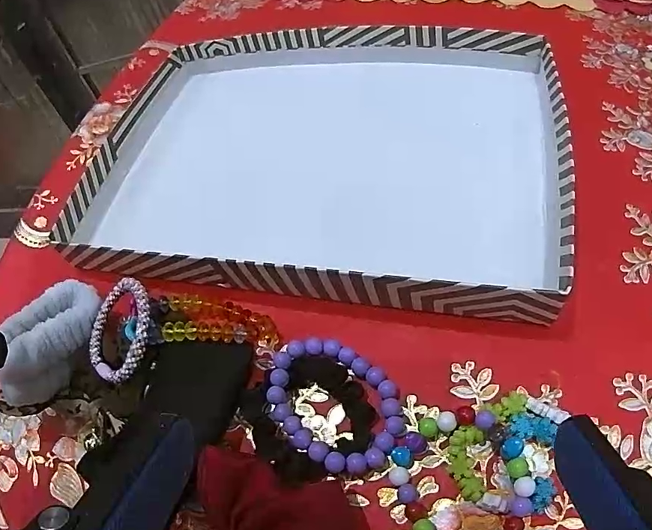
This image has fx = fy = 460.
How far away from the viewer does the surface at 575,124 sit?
0.289 meters
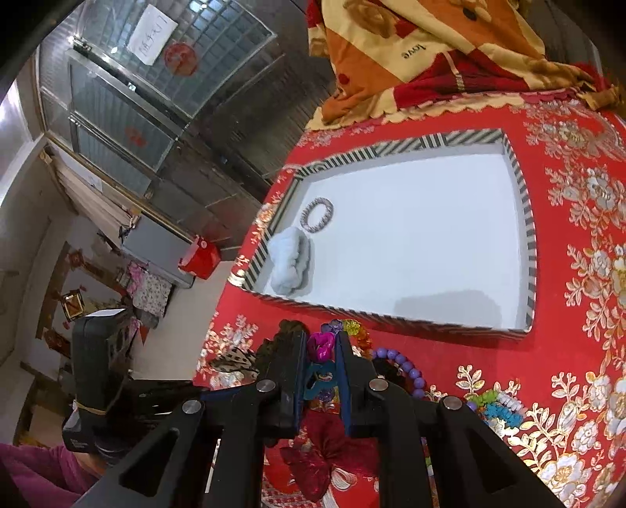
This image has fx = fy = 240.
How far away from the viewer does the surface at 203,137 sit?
0.976 meters
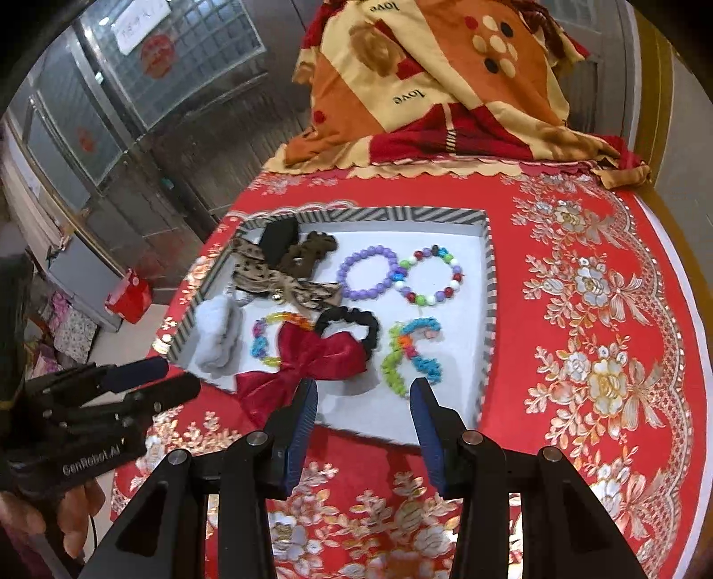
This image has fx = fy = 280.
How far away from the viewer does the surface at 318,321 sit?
0.251 meters
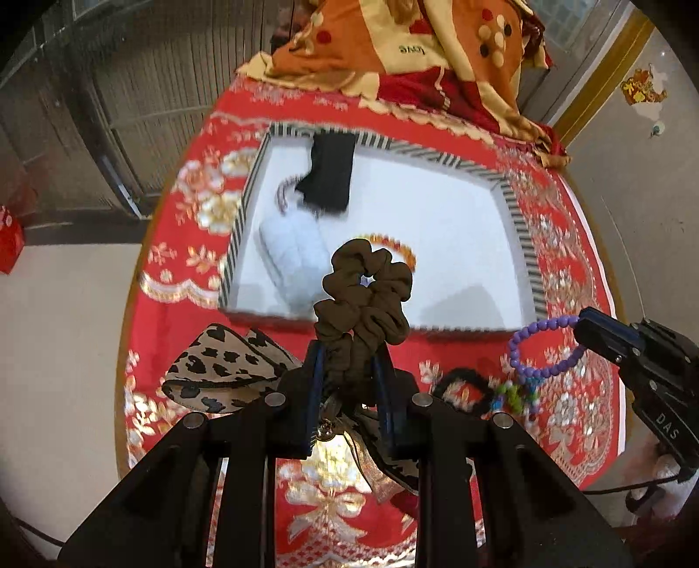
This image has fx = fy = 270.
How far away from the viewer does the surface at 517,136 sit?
0.440 meters
